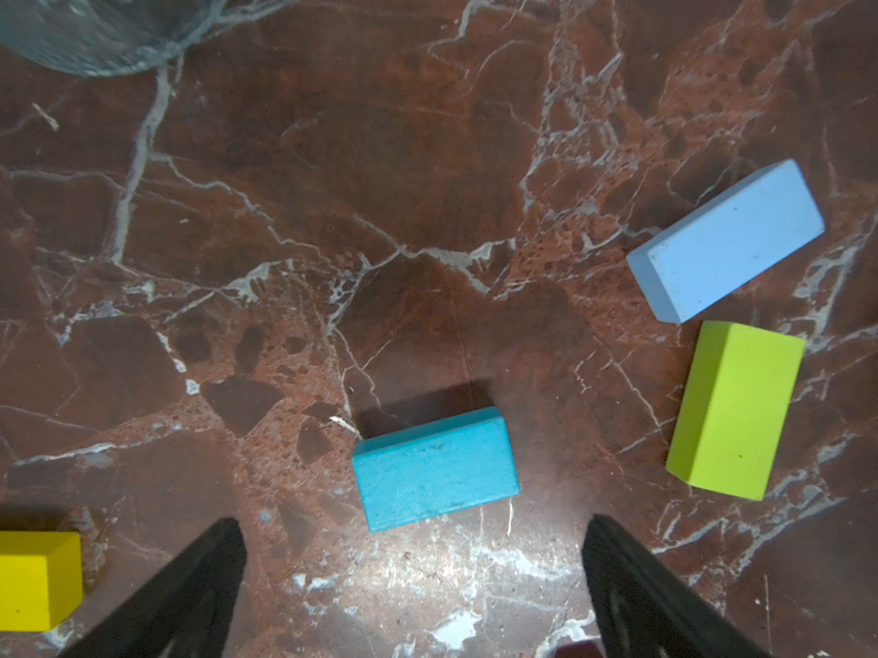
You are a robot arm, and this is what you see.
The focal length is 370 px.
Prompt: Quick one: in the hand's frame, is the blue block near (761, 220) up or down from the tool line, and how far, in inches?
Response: up by 2.4

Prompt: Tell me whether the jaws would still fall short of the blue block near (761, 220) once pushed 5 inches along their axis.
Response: No

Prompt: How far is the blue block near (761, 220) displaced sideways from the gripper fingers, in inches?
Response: right by 5.0

